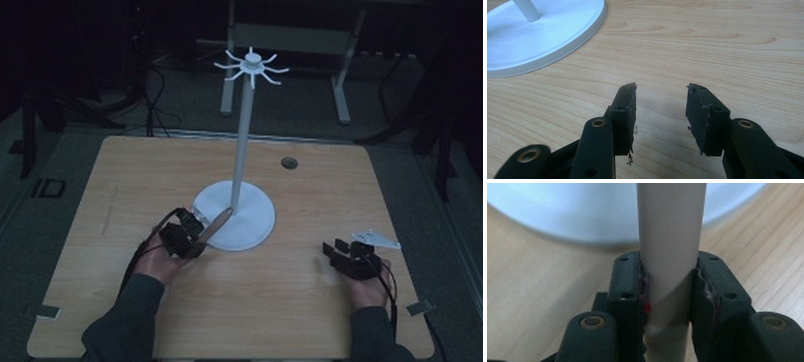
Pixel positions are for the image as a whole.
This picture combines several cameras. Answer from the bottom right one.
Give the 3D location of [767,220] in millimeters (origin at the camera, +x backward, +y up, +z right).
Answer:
(-150, 27, 62)

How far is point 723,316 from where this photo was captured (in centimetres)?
7.6

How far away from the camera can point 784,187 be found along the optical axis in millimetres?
152

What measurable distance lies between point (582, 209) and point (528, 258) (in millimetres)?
40

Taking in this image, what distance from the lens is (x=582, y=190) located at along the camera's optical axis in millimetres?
147

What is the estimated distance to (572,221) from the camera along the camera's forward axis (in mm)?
144

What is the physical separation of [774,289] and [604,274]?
0.276 ft

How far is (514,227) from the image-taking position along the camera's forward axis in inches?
6.17

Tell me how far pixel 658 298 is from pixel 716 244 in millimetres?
68

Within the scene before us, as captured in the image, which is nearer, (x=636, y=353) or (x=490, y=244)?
(x=636, y=353)

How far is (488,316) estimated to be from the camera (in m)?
0.15

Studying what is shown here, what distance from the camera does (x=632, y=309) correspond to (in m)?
0.08

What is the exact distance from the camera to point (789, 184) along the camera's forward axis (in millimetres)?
152

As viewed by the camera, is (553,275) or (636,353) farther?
(553,275)

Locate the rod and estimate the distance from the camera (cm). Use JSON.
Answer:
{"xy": [670, 206], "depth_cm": 7.2}

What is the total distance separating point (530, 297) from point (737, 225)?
4.39 inches

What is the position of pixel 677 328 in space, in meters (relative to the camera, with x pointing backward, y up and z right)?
(-0.098, -0.019, 0.010)

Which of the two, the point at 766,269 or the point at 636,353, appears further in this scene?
the point at 766,269
